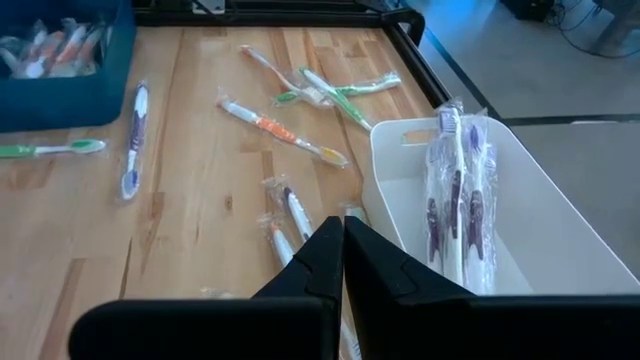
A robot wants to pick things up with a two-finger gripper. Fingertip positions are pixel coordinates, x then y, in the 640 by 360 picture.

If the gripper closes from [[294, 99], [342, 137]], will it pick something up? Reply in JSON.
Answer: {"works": false, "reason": "finger_hits_object"}

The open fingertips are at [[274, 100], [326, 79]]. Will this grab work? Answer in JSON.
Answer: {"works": true}

